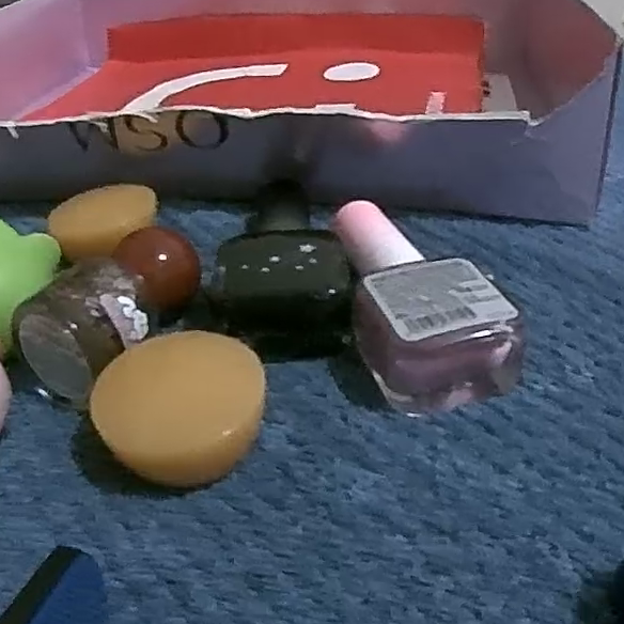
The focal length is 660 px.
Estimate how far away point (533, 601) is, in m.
0.111
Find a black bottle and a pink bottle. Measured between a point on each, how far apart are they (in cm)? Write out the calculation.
Black bottle: pixel (280, 292), depth ≈ 15.3 cm
Pink bottle: pixel (440, 340), depth ≈ 14.1 cm
Difference across the image ≈ 3.8 cm
Depth difference = 15.3 - 14.1 = 1.2 cm
Distance = sqrt(difference across the image^2 + depth difference^2) = sqrt(3.8^2 + 1.2^2) = 4.0 cm
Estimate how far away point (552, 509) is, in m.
0.127
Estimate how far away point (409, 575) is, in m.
0.117
